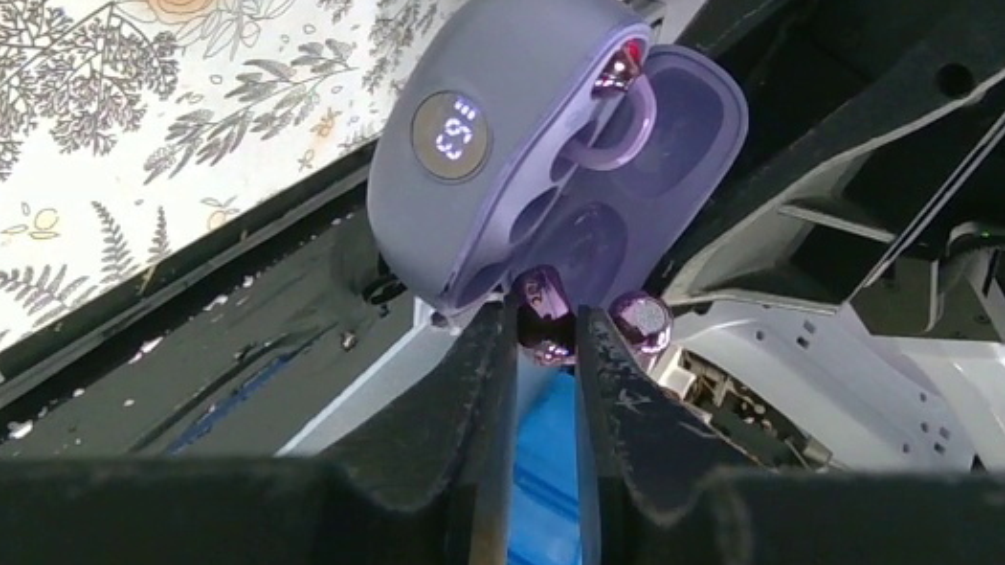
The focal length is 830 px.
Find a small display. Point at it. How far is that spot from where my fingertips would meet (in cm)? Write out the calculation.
Where the fingertips would meet: pixel (541, 312), depth ~ 14.9 cm
Small display: pixel (450, 127), depth ~ 13.8 cm
Ahead = object depth - fingertip depth = 13.8 - 14.9 = -1.1 cm
Right of the fingertips ~ -1.5 cm
Down from the fingertips ~ -3.2 cm
Straight-line distance = sqrt(ahead**2 + right**2 + down**2) = sqrt((-1.1)**2 + (-1.5)**2 + (-3.2)**2) = 3.7 cm
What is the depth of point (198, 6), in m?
0.27
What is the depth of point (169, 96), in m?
0.27
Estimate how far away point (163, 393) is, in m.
0.32
